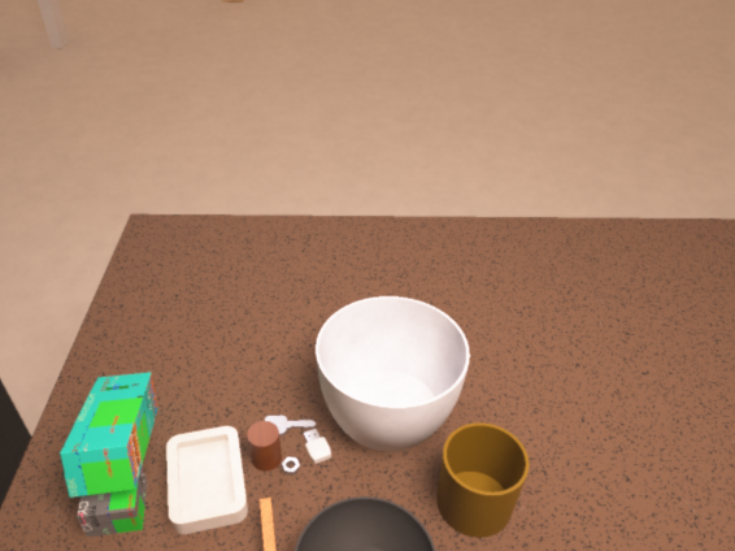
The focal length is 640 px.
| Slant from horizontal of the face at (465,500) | 89° |
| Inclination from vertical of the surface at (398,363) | 24° |
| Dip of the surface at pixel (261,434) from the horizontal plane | 0° |
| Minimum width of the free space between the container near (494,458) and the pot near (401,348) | 2.0 cm |
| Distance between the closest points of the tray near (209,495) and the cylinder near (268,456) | 0.8 cm |
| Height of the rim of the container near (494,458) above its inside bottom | 6.2 cm |
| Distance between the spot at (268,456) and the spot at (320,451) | 4.6 cm |
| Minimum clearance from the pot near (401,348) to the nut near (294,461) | 4.6 cm |
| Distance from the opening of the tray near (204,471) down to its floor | 0.8 cm |
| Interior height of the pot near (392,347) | 8.0 cm |
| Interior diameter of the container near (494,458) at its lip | 5.9 cm |
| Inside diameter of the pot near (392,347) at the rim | 12.5 cm |
